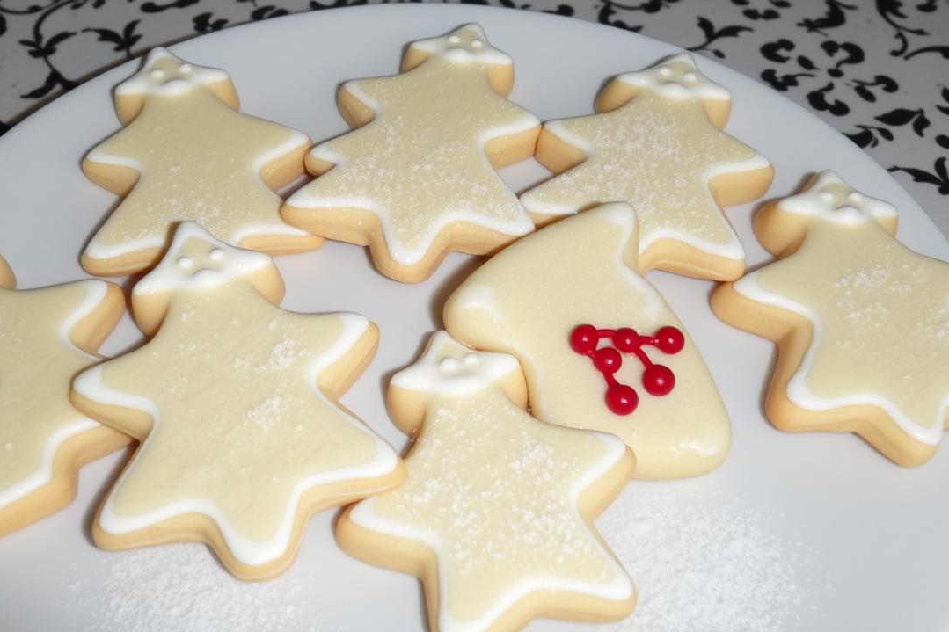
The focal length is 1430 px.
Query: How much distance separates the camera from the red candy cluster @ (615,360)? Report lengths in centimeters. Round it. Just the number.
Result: 34
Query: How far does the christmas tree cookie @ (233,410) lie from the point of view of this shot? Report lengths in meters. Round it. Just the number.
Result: 0.33
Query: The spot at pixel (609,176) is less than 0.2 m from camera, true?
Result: no
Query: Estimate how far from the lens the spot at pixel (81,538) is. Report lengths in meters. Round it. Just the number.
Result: 0.33
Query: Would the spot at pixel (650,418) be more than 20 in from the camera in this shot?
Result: no
